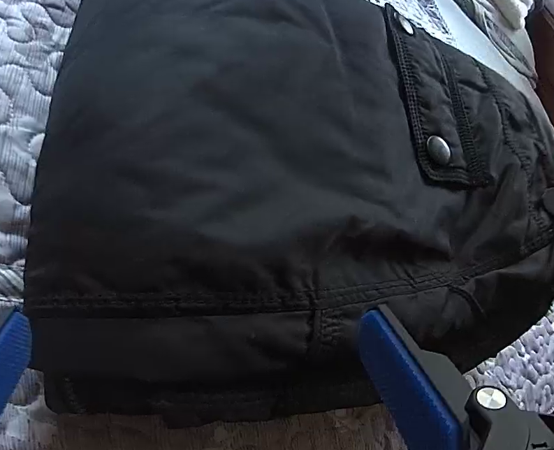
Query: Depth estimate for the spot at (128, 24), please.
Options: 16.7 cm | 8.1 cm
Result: 16.7 cm
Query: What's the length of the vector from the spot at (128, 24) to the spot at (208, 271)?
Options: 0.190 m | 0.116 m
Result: 0.116 m
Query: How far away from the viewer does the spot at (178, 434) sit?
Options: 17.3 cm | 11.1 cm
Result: 17.3 cm
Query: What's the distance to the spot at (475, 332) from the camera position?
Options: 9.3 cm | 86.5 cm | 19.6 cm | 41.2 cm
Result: 19.6 cm
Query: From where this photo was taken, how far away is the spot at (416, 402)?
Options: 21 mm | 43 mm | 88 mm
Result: 88 mm
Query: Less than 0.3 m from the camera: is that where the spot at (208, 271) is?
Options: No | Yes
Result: Yes
